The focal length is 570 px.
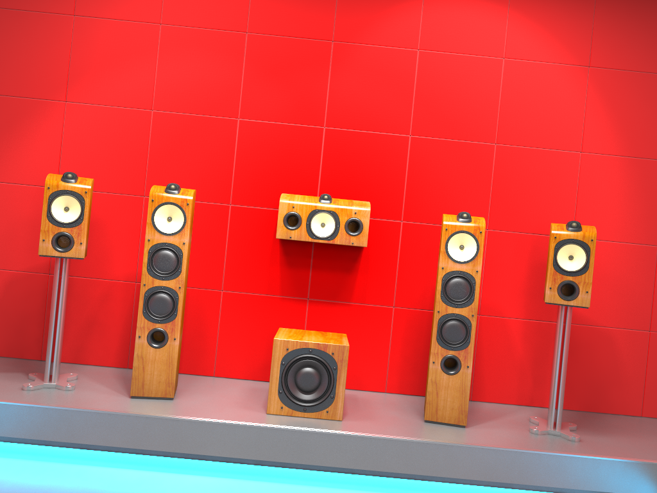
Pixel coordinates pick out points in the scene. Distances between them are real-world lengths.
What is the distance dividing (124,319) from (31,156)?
108 cm

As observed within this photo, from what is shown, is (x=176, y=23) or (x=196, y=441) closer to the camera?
(x=196, y=441)

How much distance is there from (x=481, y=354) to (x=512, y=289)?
1.37 feet

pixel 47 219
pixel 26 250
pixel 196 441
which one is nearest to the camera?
pixel 196 441

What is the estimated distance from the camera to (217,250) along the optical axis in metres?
3.29

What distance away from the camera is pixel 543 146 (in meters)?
3.31

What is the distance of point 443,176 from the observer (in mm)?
3303

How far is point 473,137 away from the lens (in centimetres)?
330

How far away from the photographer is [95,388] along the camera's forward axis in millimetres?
2842

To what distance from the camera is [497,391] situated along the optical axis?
10.9 ft

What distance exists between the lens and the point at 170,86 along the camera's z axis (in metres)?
3.29

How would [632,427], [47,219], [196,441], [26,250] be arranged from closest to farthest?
[196,441], [47,219], [632,427], [26,250]

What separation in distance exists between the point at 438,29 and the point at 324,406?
86.9 inches

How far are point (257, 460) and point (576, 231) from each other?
6.20 feet

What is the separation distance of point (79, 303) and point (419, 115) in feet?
7.37

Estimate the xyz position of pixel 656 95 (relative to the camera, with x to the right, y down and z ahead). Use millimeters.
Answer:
(1912, -880, 3314)

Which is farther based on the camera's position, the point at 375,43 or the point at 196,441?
the point at 375,43

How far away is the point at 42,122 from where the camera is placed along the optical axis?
328 centimetres

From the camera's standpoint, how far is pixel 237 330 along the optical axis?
329 cm

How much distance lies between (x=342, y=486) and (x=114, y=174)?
2109 mm

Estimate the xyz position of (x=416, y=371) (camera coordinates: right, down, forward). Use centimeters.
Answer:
(51, 73, 330)

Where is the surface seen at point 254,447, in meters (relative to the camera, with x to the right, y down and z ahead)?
(-0.33, 0.89, 2.50)

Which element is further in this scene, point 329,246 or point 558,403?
point 329,246
